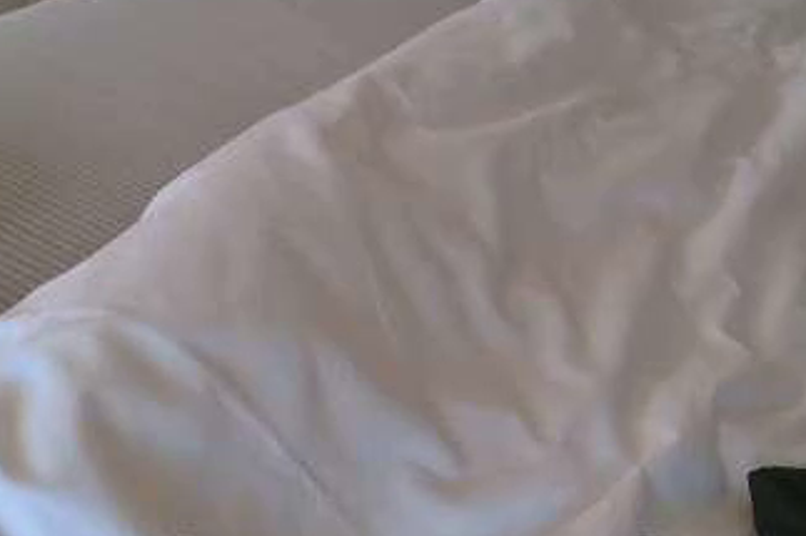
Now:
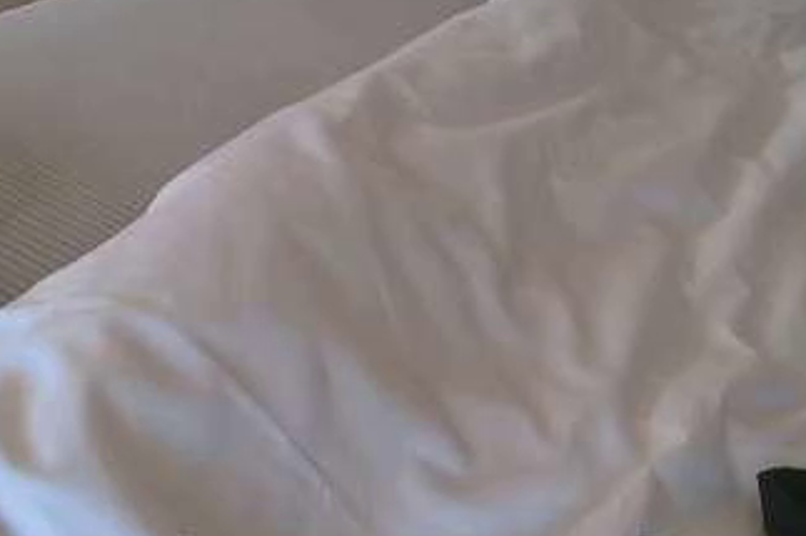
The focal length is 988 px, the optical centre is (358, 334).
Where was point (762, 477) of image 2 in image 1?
[752, 476]
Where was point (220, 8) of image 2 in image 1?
[214, 10]
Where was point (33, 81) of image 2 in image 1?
[28, 85]
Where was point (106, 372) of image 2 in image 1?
[100, 382]
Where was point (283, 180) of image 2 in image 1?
[275, 186]
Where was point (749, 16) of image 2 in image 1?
[742, 12]
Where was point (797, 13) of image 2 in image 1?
[790, 9]
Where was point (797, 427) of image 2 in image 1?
[788, 425]
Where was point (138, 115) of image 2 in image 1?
[133, 119]
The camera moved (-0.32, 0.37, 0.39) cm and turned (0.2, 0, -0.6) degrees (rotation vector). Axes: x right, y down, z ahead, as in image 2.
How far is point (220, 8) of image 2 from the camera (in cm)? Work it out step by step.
Match in image 1: (214, 10)
Lens distortion: small
Corrected for the turn = (214, 10) rotated by (-0.2, 0, 0.6) degrees = (218, 12)
Shift in y = 12 − 8 = 4 px, too small to triangulate
Depth ≈ 113.0 cm
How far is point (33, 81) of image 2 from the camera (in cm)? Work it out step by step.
Match in image 1: (28, 85)
Lens distortion: small
Corrected for the turn = (28, 85) rotated by (-0.2, 0, 0.6) degrees = (31, 85)
Shift in y = 85 − 81 = 4 px, too small to triangulate
Depth ≈ 89.0 cm
